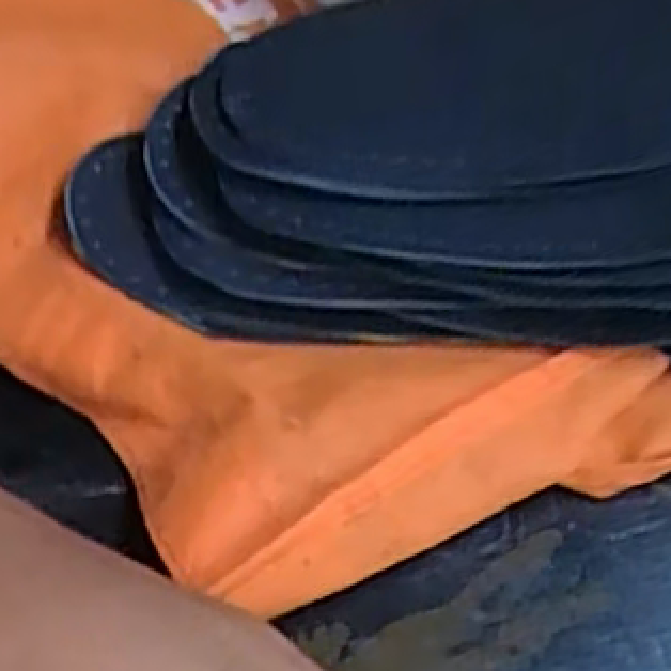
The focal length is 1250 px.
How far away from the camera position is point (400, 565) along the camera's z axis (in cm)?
28.9

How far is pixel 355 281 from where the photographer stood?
12.22 inches

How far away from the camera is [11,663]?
18.0 cm

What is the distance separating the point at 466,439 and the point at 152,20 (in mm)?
159

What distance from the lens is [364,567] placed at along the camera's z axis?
0.28 m

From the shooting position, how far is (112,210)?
0.33 meters

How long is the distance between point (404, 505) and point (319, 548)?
2.2cm

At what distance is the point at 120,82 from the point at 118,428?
101 mm

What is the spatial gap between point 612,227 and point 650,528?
0.07 meters

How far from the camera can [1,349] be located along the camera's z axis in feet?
1.05

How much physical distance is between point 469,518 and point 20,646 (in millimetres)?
135

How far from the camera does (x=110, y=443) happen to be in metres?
0.31

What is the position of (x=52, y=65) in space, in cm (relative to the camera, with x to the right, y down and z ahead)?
(-7.7, -7.2, 35.5)

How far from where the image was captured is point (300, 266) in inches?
12.27

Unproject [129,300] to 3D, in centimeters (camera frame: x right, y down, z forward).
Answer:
(-5.2, -0.8, 31.8)

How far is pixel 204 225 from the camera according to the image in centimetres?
31.9

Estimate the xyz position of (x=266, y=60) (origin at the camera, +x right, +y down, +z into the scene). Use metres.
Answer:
(-0.018, -0.070, 0.338)
